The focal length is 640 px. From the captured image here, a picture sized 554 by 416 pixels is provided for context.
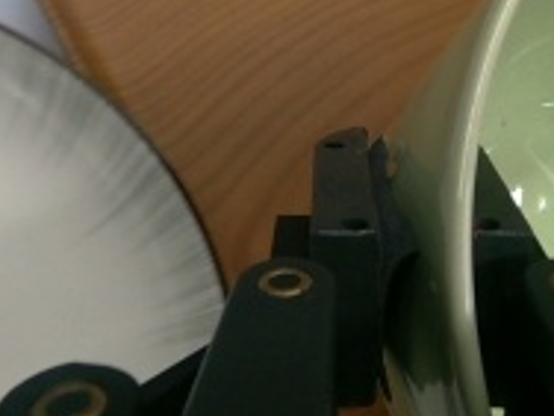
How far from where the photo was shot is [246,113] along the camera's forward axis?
182 mm

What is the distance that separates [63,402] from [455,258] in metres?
0.044

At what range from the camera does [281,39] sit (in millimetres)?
190

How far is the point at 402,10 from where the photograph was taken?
0.659 feet

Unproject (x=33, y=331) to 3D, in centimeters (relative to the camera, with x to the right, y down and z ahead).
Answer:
(-5.6, 2.8, 15.7)

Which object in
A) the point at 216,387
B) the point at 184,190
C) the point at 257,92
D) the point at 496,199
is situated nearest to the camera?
the point at 216,387

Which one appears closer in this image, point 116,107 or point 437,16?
point 116,107

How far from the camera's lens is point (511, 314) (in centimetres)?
7.3

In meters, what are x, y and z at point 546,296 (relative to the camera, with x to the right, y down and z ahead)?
(0.029, 0.009, 0.067)

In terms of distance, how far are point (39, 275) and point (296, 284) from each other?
10.4 centimetres

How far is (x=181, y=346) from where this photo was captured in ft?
0.500

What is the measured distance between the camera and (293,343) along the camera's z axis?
0.208ft

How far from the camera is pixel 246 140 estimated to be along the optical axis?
0.181 meters

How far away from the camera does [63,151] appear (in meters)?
0.158

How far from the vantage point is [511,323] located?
0.073 meters

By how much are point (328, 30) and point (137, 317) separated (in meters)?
0.101

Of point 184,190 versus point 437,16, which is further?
point 437,16

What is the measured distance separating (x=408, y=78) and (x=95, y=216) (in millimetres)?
101

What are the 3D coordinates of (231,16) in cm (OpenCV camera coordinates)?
(-1.3, -5.7, 18.8)

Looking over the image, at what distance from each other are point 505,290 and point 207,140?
11.7cm

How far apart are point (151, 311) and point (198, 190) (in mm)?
36

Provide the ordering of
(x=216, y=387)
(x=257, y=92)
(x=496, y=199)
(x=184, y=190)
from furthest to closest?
(x=257, y=92)
(x=184, y=190)
(x=496, y=199)
(x=216, y=387)

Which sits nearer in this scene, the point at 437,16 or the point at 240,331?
the point at 240,331
